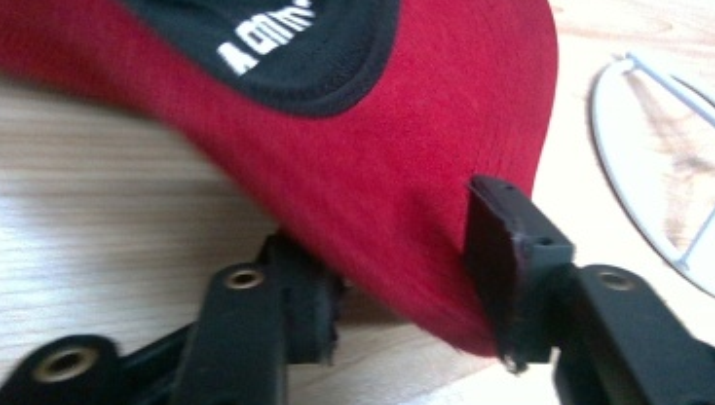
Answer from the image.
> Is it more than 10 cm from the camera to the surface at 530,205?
no
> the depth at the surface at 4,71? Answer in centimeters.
~10.8 cm
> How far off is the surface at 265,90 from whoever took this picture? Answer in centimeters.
~11.1 cm
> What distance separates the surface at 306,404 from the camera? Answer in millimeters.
~106 mm
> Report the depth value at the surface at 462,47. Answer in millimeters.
~173 mm
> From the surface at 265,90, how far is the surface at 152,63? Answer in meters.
~0.027 m
